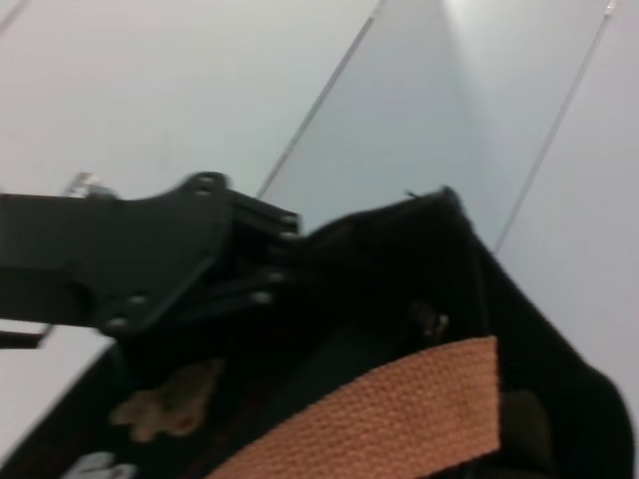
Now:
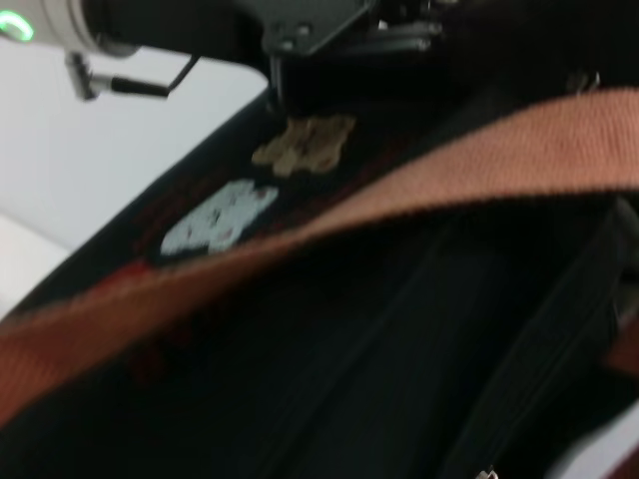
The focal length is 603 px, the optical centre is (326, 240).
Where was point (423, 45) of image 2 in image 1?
[265, 298]
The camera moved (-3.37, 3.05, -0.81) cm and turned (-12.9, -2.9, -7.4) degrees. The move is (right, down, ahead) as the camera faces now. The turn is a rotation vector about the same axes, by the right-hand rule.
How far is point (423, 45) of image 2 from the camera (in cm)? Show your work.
Match in image 1: (265, 298)
Lens distortion: small
Corrected for the turn = (265, 298) rotated by (12.9, 2.9, 7.4) degrees = (297, 156)
Disparity in x = 297 - 423 = -126 px
Pixels from centre = 297 - 326 = -29 px
Depth = (focal length * move right - pixels from centre * move ahead) / disparity = (603 * (-3.37) - (-29) * (-0.81)) / (-126) = (-2032.11 - 23.49) / (-126) = -2055.6 / (-126) = 16.3 cm
